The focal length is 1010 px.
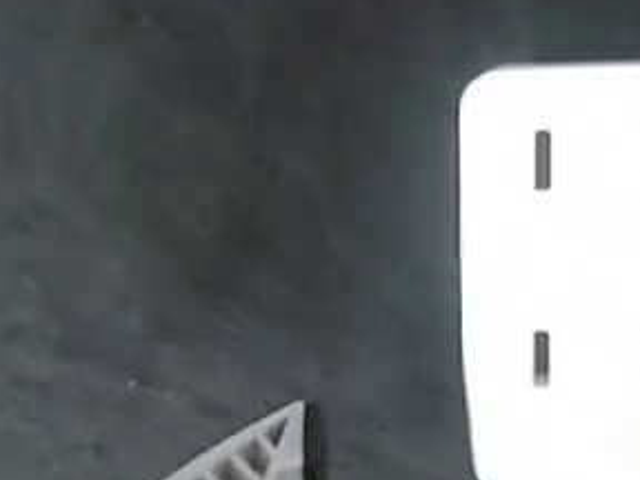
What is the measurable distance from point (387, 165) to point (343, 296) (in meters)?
0.02

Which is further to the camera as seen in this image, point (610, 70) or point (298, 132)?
point (298, 132)

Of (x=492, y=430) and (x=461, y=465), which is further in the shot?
(x=461, y=465)

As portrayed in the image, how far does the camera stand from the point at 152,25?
0.13m

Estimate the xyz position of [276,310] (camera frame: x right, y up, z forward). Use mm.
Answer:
(-6, -10, 137)

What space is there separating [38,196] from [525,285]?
69 mm

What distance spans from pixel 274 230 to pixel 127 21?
0.108ft

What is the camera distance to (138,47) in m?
0.14

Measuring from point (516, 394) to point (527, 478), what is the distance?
0.41 inches

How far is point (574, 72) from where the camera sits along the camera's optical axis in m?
0.11

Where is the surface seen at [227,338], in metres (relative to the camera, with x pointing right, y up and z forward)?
(-0.013, -0.014, 0.139)

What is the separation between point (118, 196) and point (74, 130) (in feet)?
0.04

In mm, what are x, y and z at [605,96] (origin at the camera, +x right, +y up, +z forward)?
(30, 15, 105)

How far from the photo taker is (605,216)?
0.11 m

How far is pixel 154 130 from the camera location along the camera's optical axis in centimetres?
13.6

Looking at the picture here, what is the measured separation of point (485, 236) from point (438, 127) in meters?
0.02

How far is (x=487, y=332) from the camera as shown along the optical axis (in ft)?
0.37

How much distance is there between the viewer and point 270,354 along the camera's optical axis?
13.9 centimetres

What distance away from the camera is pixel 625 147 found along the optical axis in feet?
0.34

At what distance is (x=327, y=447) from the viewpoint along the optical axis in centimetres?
13.9

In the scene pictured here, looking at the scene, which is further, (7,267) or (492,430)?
(7,267)
